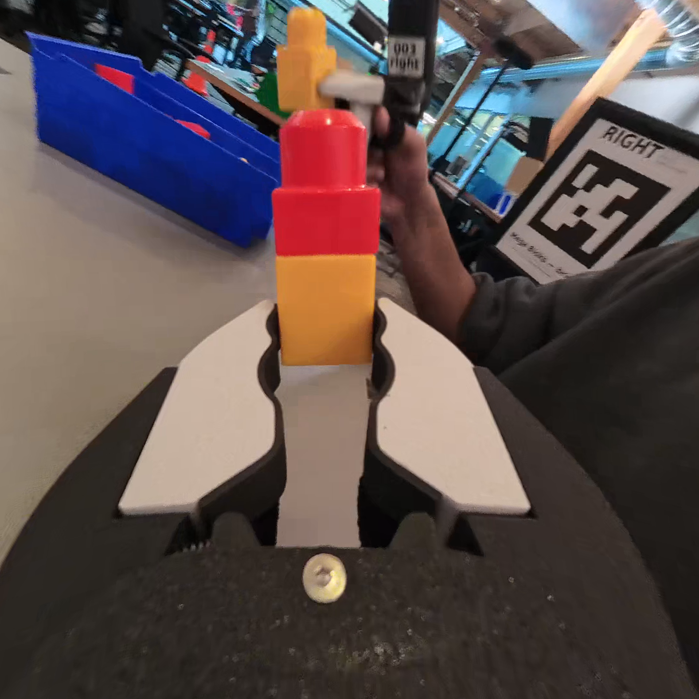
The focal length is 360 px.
- Depth reading at the spot at pixel (423,284)?
- around 453 mm
- What's the depth to the spot at pixel (103,10)?
- around 2671 mm
- What is the distance between the spot at pixel (423,284) and the spot at pixel (220,30), measured point to point?
- around 6027 mm
